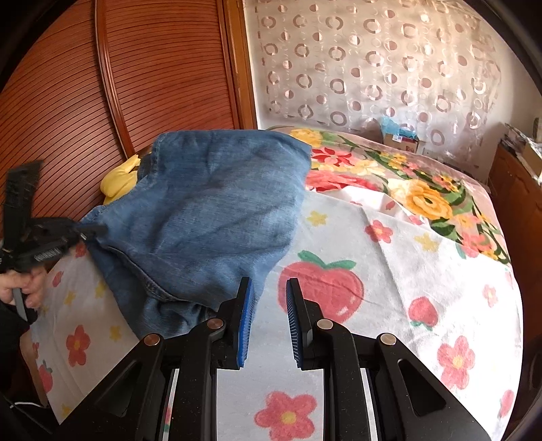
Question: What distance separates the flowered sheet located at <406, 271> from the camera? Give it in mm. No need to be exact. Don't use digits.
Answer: one hundred eighty-five millimetres

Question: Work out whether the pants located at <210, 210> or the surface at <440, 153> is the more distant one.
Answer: the surface at <440, 153>

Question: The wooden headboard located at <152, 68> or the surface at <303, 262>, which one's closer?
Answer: the surface at <303, 262>

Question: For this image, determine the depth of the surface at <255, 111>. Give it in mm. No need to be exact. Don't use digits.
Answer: one thousand nine hundred forty-one millimetres

